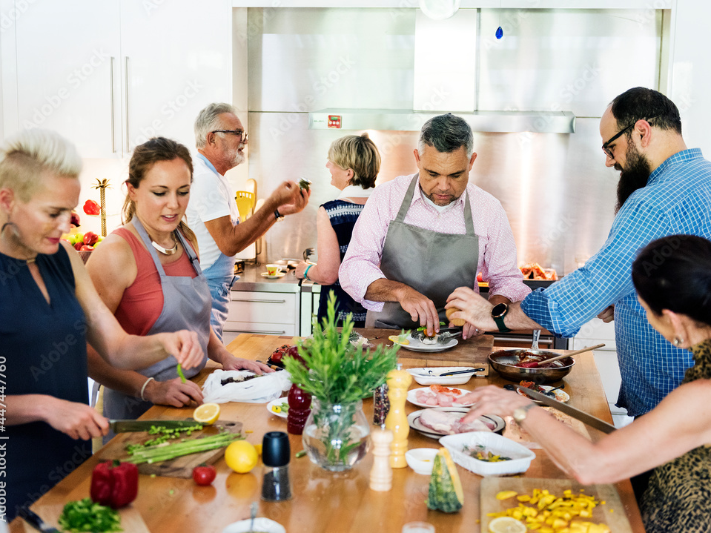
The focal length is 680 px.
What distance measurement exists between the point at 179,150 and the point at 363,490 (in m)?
1.32

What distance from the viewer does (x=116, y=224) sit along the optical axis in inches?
195

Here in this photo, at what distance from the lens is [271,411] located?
6.38 feet

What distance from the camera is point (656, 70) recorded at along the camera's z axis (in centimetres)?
445

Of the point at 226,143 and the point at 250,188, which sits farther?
the point at 250,188

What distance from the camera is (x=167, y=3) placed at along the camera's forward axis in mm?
4195

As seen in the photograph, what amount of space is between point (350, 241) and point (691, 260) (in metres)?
1.89

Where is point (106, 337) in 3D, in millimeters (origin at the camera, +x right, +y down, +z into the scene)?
(-700, 200, 1908)

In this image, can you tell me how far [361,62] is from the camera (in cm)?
474

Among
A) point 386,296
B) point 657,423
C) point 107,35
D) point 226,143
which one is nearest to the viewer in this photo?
point 657,423

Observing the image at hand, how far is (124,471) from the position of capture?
1.34m

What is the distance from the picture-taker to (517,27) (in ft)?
14.9

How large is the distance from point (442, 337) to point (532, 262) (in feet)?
7.80

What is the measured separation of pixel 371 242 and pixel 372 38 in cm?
227

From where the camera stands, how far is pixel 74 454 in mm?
1812

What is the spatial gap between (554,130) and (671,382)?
2185 mm

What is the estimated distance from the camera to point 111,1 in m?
4.25

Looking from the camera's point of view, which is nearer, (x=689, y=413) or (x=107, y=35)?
(x=689, y=413)

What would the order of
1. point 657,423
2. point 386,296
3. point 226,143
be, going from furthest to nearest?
point 226,143 > point 386,296 > point 657,423

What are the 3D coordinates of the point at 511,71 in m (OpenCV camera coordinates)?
(1.05, -1.32, 4.58)

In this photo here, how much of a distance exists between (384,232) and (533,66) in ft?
7.35

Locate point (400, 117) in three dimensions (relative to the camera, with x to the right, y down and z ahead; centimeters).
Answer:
(27, -89, 404)

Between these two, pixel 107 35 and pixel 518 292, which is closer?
pixel 518 292
